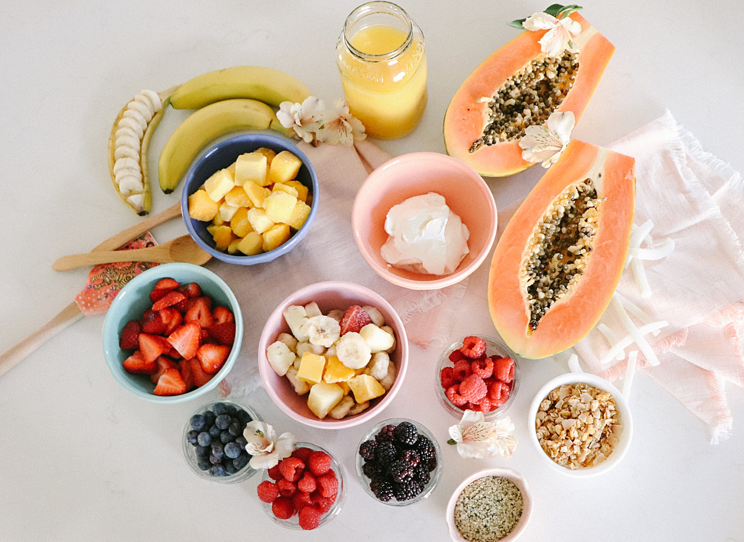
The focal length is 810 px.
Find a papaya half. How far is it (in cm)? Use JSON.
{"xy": [564, 251], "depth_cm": 85.8}
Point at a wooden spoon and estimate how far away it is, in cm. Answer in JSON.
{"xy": [139, 254], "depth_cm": 90.9}
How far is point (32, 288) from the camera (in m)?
0.94
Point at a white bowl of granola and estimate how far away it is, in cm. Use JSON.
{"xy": [580, 425], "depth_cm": 84.2}
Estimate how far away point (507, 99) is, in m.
0.89
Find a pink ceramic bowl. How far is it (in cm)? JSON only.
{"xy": [328, 303], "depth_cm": 88.0}
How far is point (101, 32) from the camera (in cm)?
100.9
